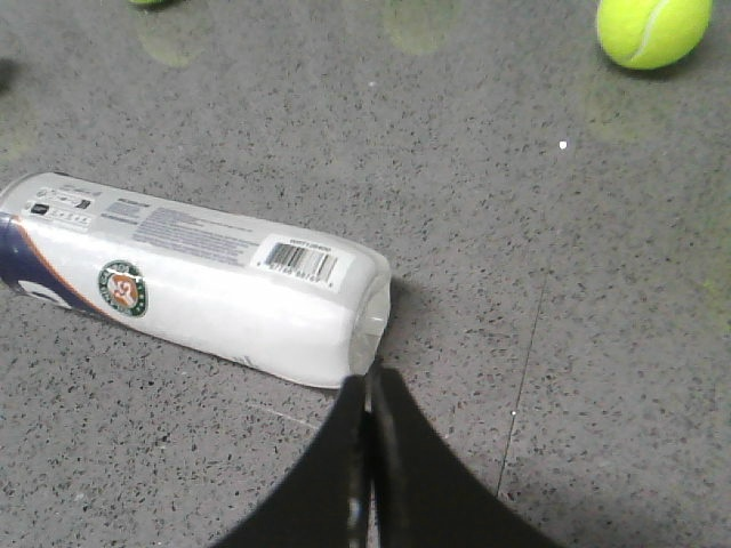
[request] Compared with pixel column 50, row 524, is pixel column 449, row 46 closer to the camera?
[reply] no
[request] Can you see whether pixel column 242, row 158 or pixel column 417, row 446 is farther from the camera? Use a full sentence.
[reply] Between pixel column 242, row 158 and pixel column 417, row 446, the object deeper in the scene is pixel column 242, row 158.
[request] distance between pixel column 449, row 46 and pixel column 350, row 274 (inches)? Use a full sentence.
[reply] The 3D distance between pixel column 449, row 46 and pixel column 350, row 274 comes to 10.6 inches.
[request] depth check: pixel column 528, row 62 beyond pixel column 668, row 293?
[reply] yes
[request] Check whether the distance from the camera to pixel column 350, row 274 exceeds 4 inches.
[reply] yes
[request] What is the distance between pixel column 668, row 293 and pixel column 417, row 446, measured point to point (inches)? Use a full sentence.
[reply] Measured in 3D, the distance from pixel column 668, row 293 to pixel column 417, row 446 is 9.8 inches.
